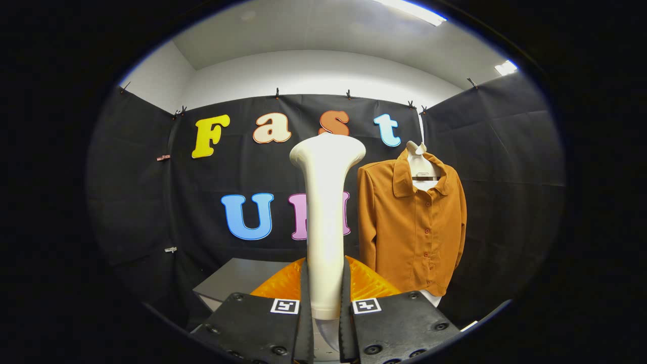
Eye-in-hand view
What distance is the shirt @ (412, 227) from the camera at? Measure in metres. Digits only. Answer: 0.442
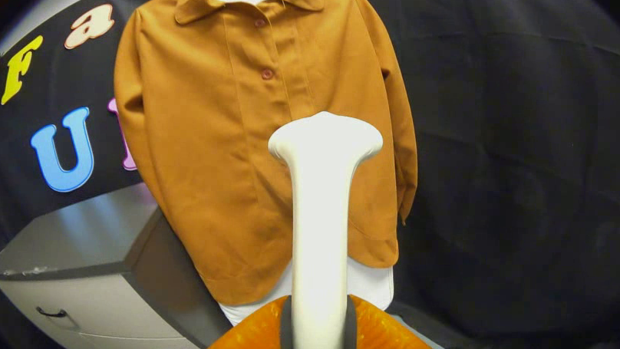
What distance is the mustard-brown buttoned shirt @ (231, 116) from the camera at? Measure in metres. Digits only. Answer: 0.334
